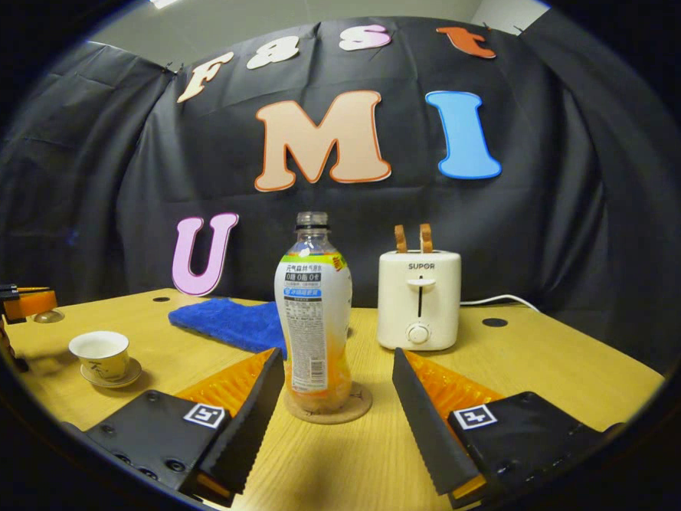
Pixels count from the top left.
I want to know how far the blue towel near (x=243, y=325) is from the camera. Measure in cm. Approximately 38.2 cm.
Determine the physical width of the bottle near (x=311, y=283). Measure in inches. Somewhere near 2.2 in.
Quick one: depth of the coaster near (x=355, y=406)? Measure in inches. I'd estimate 8.2 in.
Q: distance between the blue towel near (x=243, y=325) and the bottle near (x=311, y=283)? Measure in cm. Straight line: 29.0 cm.
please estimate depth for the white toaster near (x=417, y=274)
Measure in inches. 12.9 in.
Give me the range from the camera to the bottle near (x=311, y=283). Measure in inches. About 6.7 in.
